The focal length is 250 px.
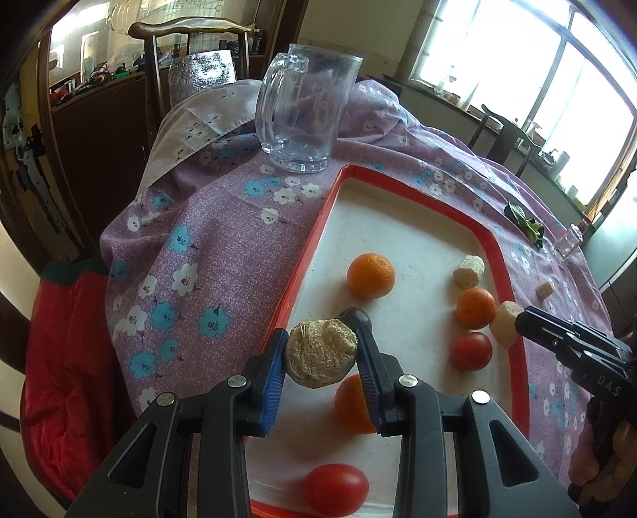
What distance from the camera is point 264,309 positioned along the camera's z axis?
163 mm

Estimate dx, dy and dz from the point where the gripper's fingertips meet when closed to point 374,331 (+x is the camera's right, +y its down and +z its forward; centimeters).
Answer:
(3.8, 0.7, 3.9)

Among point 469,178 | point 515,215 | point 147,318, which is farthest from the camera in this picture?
point 469,178

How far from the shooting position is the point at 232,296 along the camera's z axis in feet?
0.532

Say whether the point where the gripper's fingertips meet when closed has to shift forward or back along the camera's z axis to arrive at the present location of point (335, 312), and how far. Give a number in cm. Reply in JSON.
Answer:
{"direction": "forward", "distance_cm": 4.1}

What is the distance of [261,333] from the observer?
0.152 m

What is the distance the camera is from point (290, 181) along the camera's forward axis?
259mm

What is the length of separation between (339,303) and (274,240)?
0.250 feet

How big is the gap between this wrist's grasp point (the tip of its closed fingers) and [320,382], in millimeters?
35

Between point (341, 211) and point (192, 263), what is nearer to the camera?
point (192, 263)

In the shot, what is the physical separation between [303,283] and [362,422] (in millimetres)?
105

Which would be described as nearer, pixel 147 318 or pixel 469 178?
pixel 147 318

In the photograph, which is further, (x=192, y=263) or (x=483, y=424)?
(x=192, y=263)

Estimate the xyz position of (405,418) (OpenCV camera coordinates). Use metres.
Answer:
(0.027, 0.046, 0.065)

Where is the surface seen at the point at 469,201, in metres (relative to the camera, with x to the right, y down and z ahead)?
(0.253, -0.121, 0.353)

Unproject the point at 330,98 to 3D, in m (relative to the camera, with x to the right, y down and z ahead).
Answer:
(0.009, -0.186, 0.214)

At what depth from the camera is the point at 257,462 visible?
0.101 meters

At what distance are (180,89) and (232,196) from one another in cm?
45.3

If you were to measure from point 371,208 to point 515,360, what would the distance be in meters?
0.213

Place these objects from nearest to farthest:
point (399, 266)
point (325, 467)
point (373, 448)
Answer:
point (325, 467)
point (373, 448)
point (399, 266)

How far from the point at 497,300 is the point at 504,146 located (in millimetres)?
1466

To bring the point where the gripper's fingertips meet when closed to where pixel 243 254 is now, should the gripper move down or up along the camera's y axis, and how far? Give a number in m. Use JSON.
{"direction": "up", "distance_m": 0.049}

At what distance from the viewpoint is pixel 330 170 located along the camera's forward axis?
295 millimetres

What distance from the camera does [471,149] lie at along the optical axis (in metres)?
1.163

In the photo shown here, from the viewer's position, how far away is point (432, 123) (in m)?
1.270

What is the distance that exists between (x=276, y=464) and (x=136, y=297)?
150 millimetres

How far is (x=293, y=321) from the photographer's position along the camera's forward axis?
0.159 meters
